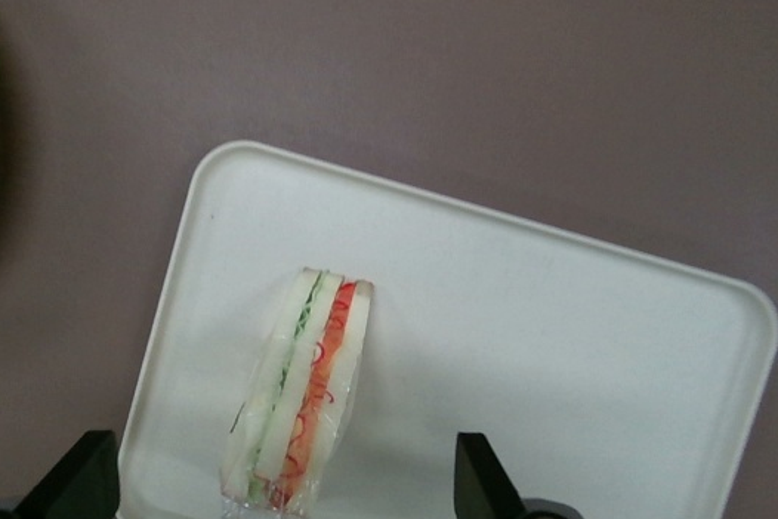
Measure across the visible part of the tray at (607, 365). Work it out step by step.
True size: about 37.9 cm
Edge pixels: (153, 329), (726, 492)
Size in the image = sqrt((726 - 153)^2 + (492 - 329)^2) = 596 px
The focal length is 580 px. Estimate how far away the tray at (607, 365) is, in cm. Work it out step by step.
Distance = focal length * true size / size in the image = 580 * 37.9 / 596 = 36.9 cm
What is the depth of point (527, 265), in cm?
36.3
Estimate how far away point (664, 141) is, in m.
0.358
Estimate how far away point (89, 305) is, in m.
0.372
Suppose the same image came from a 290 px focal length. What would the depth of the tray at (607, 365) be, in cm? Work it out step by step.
Distance = focal length * true size / size in the image = 290 * 37.9 / 596 = 18.4 cm
